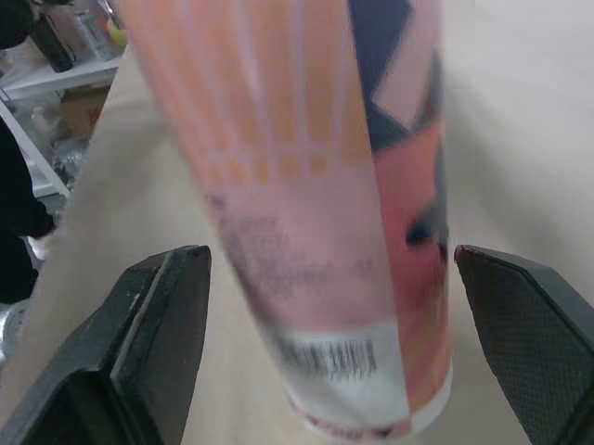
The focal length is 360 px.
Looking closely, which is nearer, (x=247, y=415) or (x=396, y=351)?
(x=396, y=351)

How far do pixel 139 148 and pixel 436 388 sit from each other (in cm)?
24.1

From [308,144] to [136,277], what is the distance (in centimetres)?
4.1

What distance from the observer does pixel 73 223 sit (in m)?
0.211

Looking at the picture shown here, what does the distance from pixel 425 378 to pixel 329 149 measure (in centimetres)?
6.8

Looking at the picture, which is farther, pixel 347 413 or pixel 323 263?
pixel 347 413

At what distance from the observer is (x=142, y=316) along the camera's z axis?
62 millimetres

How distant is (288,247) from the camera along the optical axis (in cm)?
7.0

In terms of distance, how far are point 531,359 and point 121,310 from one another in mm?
76

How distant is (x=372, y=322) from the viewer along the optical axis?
0.077m

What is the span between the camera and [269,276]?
0.076 m

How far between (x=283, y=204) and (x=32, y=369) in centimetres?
15.6

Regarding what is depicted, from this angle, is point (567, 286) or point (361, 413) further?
point (361, 413)

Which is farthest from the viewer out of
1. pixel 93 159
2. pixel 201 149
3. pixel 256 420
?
pixel 93 159

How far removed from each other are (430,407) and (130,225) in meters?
0.176

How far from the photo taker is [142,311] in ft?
0.205

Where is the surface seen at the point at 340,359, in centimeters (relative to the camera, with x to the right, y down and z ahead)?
(0.9, 3.0, 8.2)

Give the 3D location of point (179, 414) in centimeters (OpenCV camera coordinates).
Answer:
(-2.3, 3.6, 6.8)

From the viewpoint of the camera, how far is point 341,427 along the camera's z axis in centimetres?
9.6

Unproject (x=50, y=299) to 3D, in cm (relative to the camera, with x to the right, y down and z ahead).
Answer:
(-12.2, 3.7, 17.6)

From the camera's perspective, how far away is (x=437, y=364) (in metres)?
0.096

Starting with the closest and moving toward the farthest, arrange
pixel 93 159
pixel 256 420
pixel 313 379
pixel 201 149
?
pixel 201 149
pixel 313 379
pixel 256 420
pixel 93 159

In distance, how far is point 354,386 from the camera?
8.6 centimetres
